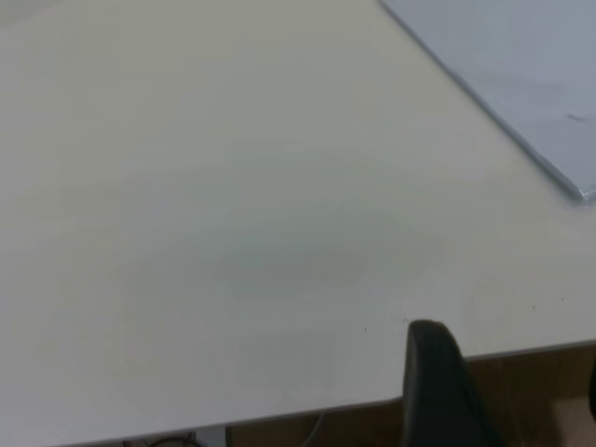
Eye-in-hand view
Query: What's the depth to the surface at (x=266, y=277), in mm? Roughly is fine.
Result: The depth is 498 mm.
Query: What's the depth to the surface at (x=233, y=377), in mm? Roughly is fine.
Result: The depth is 460 mm.
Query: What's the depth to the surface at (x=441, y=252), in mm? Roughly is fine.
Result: The depth is 505 mm.
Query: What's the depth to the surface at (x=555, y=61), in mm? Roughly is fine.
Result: The depth is 578 mm.
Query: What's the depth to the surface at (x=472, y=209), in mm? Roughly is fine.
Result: The depth is 521 mm.
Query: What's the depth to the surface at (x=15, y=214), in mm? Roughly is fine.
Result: The depth is 529 mm.
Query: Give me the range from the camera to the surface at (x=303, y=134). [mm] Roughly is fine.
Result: 560 mm from the camera.
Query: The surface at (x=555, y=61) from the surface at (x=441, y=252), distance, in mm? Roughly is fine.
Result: They're about 241 mm apart.
